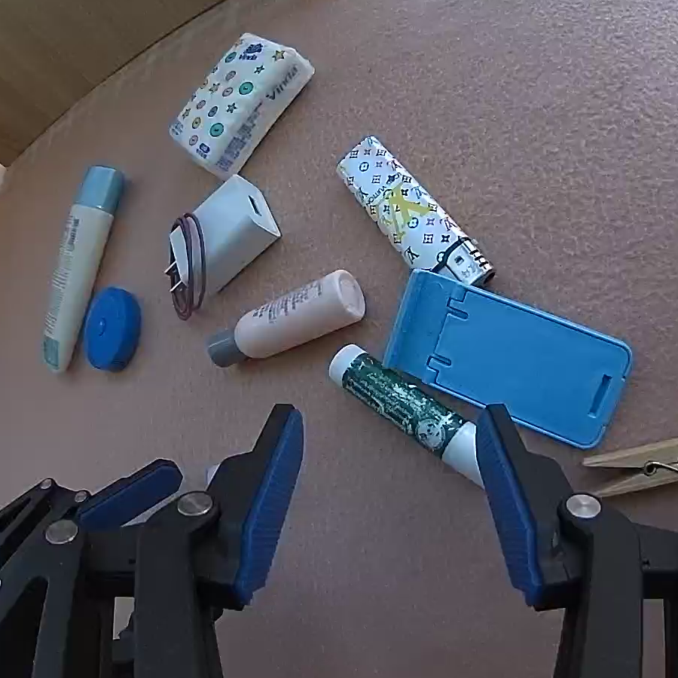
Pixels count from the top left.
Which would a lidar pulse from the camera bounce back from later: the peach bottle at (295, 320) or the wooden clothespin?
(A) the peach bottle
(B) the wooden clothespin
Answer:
A
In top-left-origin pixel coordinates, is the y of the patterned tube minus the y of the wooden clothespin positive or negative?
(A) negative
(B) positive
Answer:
A
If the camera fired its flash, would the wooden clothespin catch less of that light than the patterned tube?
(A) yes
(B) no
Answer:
B
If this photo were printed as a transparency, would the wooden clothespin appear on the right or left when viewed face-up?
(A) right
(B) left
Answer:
A
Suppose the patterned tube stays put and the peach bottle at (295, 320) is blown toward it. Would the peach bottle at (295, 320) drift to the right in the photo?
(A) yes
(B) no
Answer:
A
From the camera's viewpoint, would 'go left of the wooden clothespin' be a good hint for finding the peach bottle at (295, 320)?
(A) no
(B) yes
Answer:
B
